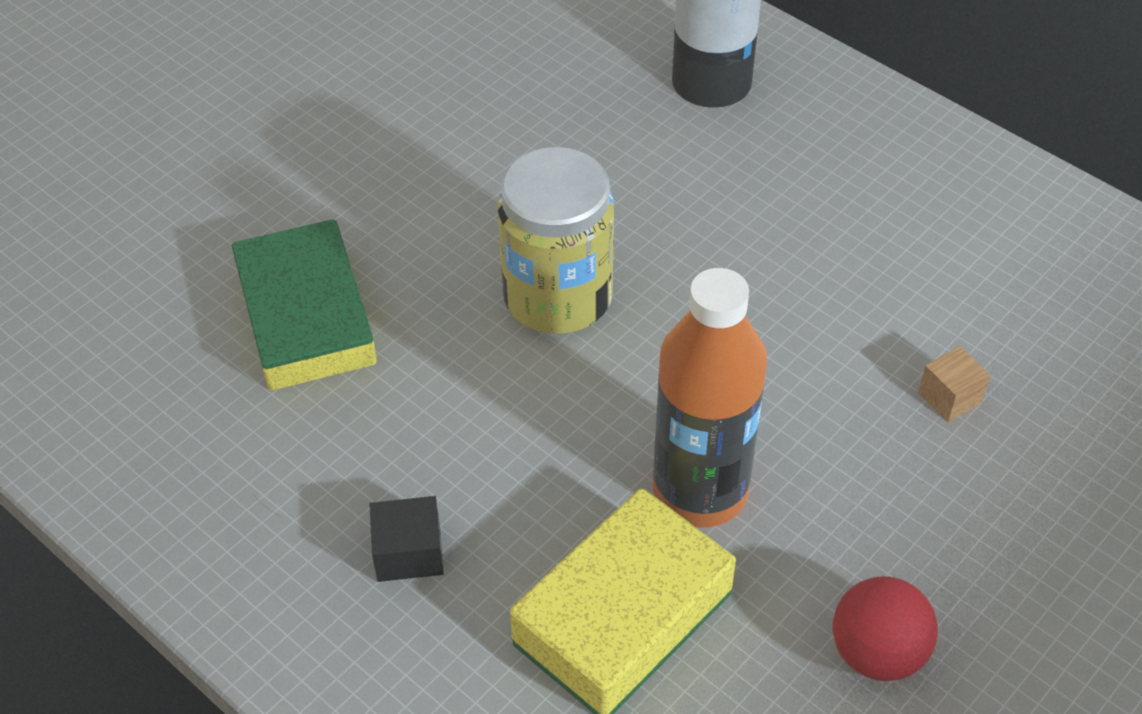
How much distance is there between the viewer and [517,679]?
0.889 m

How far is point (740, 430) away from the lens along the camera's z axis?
34.66 inches

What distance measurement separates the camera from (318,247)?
41.51 inches

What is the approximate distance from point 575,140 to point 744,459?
34.1 centimetres

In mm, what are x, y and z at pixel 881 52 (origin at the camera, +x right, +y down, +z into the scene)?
(434, -426, 2232)

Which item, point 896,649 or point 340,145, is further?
point 340,145

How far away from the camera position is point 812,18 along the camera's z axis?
7.477ft

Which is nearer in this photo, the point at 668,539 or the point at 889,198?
the point at 668,539

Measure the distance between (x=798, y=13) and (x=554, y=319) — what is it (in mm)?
1386

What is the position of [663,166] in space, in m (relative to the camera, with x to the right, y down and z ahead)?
(0.066, -0.136, 1.139)

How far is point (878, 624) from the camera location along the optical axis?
2.783 ft

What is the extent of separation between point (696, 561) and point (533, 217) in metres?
0.230

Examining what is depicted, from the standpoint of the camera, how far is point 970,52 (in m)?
2.231

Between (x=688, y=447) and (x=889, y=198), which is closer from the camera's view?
(x=688, y=447)

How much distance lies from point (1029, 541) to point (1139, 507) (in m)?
0.074

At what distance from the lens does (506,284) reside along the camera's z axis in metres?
1.029

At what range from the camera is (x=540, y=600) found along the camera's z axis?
2.872ft
